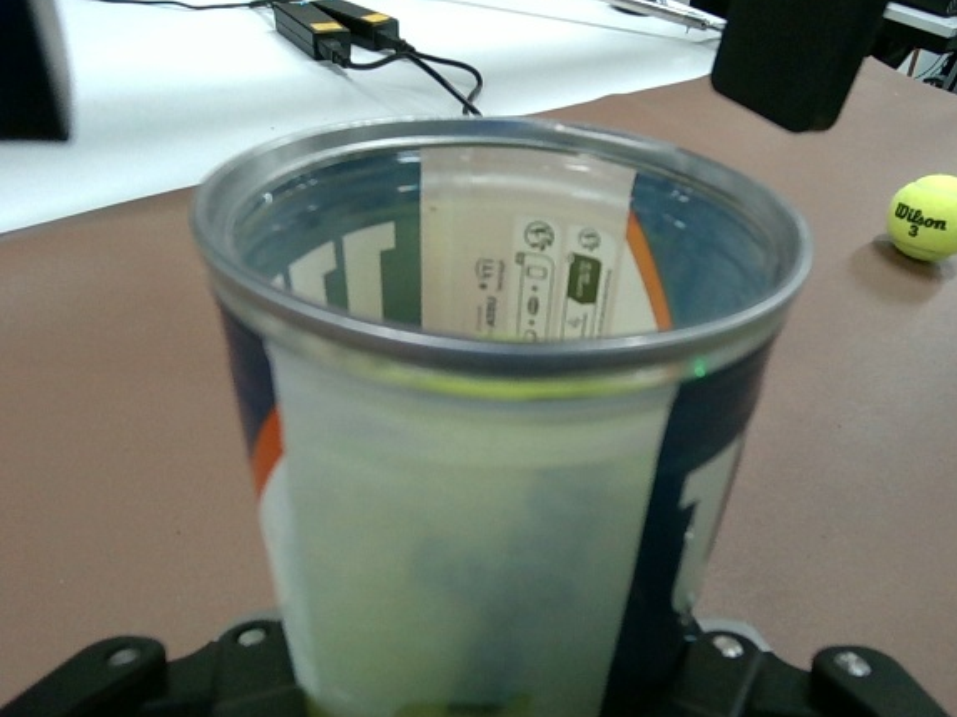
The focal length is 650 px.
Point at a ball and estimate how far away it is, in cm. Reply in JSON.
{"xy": [937, 214], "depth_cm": 49.6}
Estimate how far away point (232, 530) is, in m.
0.267
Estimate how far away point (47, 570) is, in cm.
24.4
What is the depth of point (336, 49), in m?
0.684
